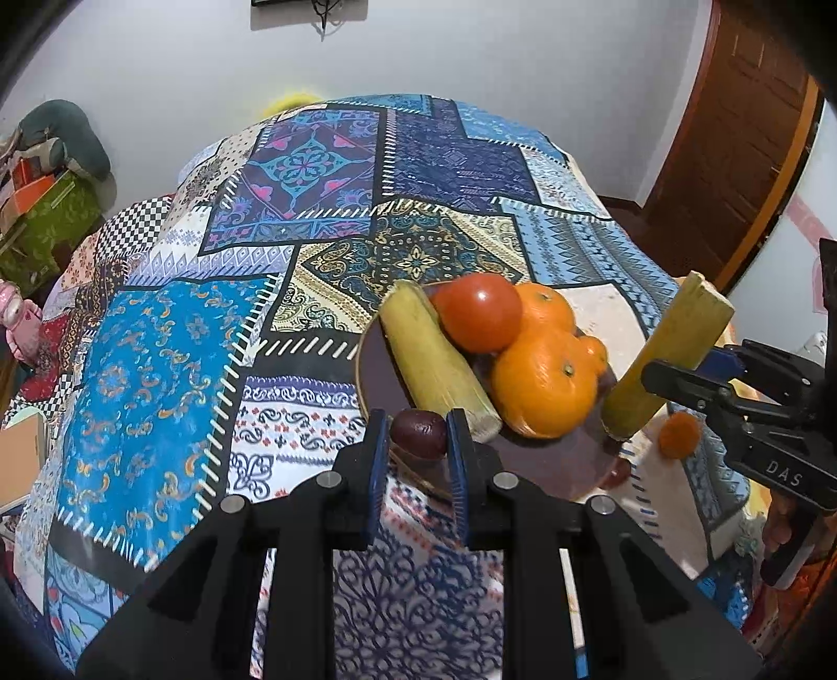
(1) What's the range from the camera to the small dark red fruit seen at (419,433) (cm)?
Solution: 11 centimetres
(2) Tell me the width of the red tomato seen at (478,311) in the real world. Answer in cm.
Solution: 5 centimetres
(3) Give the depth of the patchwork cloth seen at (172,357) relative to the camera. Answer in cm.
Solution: 20 centimetres
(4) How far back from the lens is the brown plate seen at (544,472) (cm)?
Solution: 17 centimetres
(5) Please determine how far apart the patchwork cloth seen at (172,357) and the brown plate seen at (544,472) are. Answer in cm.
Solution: 28 centimetres
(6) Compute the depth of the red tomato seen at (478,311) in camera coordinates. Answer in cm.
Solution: 17 centimetres
